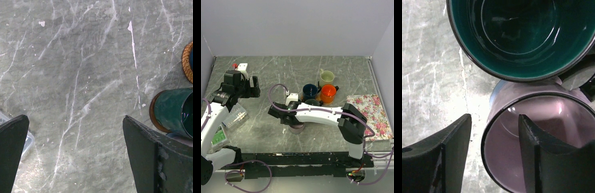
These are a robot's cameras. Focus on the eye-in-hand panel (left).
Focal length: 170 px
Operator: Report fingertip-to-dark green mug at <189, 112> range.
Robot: 31.4 cm
